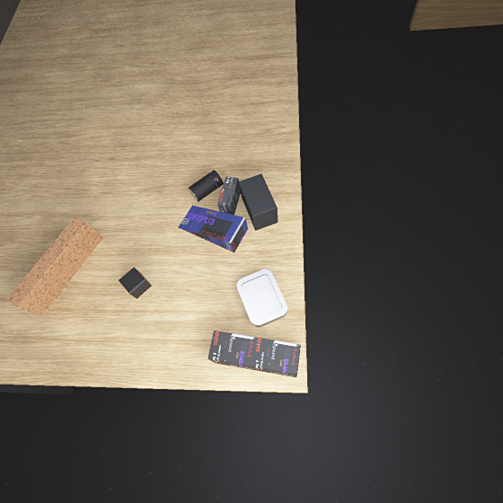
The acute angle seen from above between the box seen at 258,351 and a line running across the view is 10°.
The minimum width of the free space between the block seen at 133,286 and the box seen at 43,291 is 10.1 cm.
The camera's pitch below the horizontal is 66°.
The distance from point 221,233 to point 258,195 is 9.2 cm.
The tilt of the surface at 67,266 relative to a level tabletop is 90°.
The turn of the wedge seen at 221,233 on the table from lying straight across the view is 28°.
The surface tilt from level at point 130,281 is 0°.
